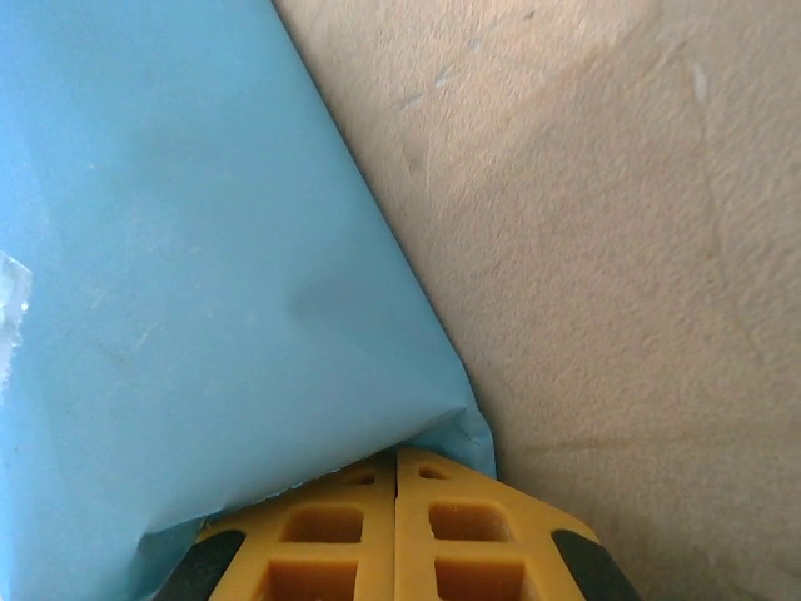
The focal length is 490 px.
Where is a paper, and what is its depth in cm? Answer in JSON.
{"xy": [189, 251], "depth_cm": 7.1}
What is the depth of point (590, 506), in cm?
7.6
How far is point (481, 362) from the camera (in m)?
0.089
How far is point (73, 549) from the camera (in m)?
0.054
